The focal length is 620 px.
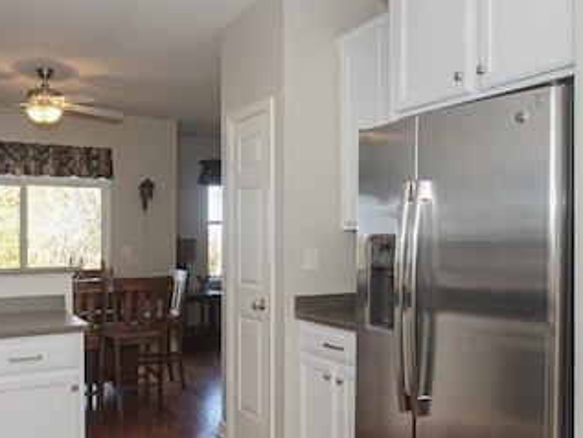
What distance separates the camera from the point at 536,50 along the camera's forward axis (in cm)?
206

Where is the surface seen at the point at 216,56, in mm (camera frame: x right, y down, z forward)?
(-576, -1212, 4727)

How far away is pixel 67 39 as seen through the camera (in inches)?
169

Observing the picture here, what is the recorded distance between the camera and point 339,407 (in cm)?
295

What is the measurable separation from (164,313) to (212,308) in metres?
3.31

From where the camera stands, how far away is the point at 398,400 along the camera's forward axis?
2.21m

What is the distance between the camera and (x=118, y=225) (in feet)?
22.1

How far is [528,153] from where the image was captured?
6.07 ft

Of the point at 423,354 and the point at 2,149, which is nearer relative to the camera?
the point at 423,354

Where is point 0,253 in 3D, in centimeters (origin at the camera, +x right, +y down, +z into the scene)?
(-297, 35, 612)

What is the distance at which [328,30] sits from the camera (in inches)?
140

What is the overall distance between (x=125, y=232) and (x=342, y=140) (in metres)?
3.96

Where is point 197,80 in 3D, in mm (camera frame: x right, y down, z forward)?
(-822, -1190, 5413)

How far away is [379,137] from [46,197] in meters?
4.97

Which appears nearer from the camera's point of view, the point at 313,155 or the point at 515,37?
the point at 515,37

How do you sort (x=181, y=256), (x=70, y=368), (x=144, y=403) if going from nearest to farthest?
1. (x=70, y=368)
2. (x=144, y=403)
3. (x=181, y=256)

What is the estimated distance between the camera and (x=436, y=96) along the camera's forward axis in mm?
2448

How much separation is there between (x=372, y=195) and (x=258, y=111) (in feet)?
4.51

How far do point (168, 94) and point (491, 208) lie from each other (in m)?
4.54

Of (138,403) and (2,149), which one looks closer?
(138,403)

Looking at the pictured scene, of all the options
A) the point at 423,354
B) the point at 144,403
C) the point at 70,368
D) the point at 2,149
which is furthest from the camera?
the point at 2,149

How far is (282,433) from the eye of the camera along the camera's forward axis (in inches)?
129

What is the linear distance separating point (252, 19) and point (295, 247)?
4.61 ft
